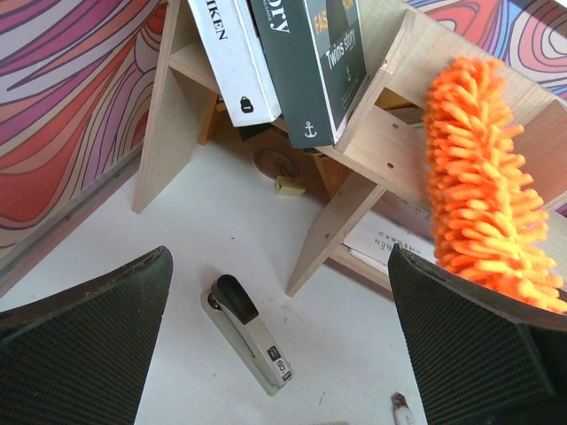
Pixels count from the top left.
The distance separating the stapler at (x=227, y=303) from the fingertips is 28.4 centimeters.
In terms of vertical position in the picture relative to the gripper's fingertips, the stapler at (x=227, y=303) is further down.
